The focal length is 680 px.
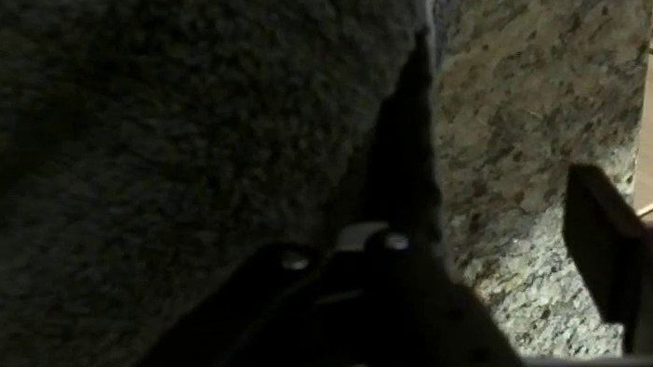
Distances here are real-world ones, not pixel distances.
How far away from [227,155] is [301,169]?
0.018 metres

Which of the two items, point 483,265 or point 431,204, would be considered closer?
point 431,204

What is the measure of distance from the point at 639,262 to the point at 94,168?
0.119 m

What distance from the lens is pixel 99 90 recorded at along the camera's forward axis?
159 millimetres

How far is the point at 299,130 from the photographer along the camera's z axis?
16.2cm

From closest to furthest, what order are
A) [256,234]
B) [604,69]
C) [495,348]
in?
[495,348] < [256,234] < [604,69]

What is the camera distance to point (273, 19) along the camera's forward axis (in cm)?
15.5

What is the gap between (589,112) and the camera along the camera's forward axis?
0.314 metres

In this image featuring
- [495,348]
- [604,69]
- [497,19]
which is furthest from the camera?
[604,69]

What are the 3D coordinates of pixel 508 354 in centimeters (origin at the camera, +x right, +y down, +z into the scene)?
(2.4, 2.2, 8.9)

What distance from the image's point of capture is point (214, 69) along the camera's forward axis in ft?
0.514

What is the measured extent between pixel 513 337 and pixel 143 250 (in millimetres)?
254

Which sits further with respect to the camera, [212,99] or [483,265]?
[483,265]

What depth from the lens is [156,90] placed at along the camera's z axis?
0.159m

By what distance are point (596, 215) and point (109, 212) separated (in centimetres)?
11.0

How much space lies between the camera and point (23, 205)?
0.162 m

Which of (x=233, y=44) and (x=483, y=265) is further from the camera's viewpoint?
(x=483, y=265)

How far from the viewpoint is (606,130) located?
0.325 metres

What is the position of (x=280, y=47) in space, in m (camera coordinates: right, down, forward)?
(-0.010, -0.031, 0.156)

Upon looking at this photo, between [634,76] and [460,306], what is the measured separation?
26.3cm

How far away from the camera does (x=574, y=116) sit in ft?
1.019

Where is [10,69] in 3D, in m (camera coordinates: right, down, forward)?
(-0.068, -0.025, 0.153)

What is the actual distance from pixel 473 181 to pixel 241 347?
0.704 ft
